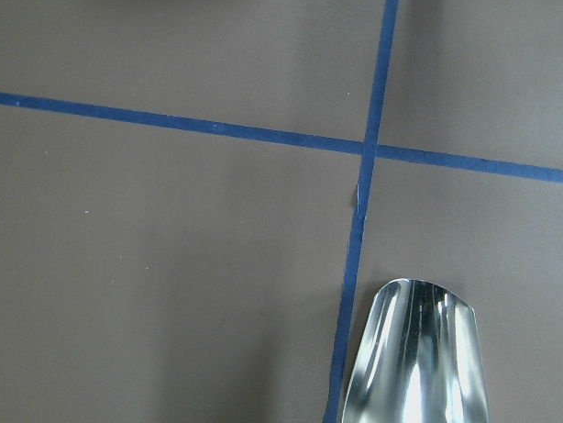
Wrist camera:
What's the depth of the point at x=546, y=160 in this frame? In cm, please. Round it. 32 centimetres.
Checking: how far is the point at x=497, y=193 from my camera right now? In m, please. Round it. Depth: 0.32 metres.
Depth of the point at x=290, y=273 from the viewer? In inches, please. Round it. That's 13 inches.
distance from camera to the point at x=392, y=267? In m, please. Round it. Approximately 0.32 metres.
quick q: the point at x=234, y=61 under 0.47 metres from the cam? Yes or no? yes
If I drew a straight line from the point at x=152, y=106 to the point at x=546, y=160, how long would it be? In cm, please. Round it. They're about 31 centimetres apart.
